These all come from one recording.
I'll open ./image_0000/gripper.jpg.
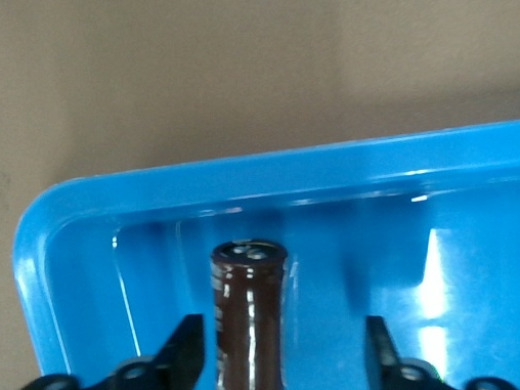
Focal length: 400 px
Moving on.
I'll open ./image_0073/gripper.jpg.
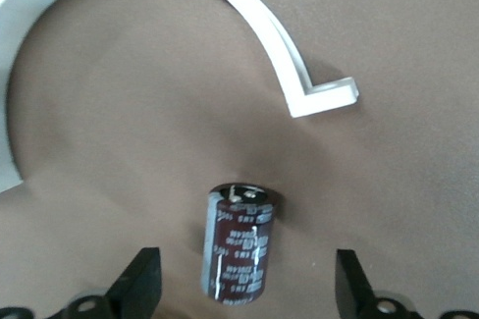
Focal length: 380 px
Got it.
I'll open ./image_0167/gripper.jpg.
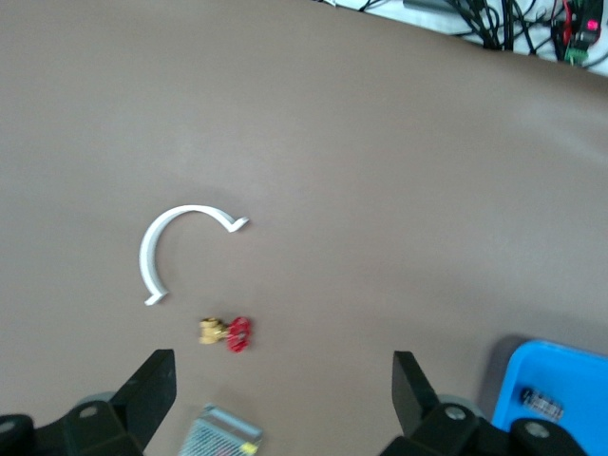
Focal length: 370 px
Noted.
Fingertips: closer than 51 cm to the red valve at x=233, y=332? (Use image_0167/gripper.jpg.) yep
